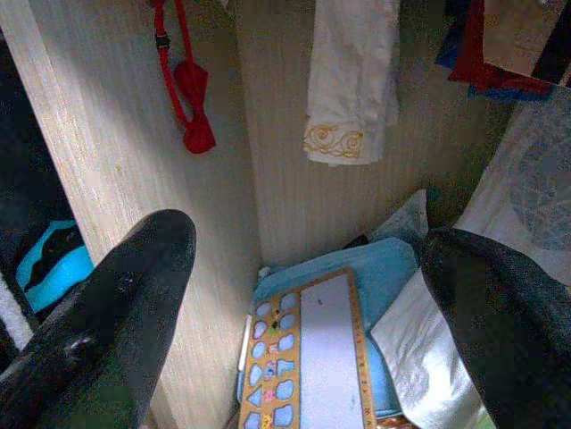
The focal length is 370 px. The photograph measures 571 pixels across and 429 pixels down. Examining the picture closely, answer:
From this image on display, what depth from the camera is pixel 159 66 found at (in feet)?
1.06

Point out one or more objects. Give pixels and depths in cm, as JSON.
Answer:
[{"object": "red bow", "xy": [192, 107], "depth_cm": 37.8}]

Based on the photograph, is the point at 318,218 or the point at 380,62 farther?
the point at 318,218

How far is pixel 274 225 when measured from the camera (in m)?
0.67

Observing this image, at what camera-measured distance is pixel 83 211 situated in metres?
0.27

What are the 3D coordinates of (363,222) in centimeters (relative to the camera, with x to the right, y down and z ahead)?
(13.1, 1.3, 62.5)

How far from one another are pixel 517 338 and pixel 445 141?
0.52 meters

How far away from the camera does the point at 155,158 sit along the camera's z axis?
0.33 metres

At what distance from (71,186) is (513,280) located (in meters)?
0.27

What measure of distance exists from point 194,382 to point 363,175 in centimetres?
38.2

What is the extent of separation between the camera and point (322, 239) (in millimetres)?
660

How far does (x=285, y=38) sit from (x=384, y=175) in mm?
250

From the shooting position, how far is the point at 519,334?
0.07 m

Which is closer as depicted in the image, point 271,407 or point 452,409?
point 452,409

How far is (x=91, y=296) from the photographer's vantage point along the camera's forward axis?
0.207 ft

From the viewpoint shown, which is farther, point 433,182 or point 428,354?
point 433,182

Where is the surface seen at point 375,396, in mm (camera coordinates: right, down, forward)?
(110, 227, 453)

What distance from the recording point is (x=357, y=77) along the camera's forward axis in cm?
35.8
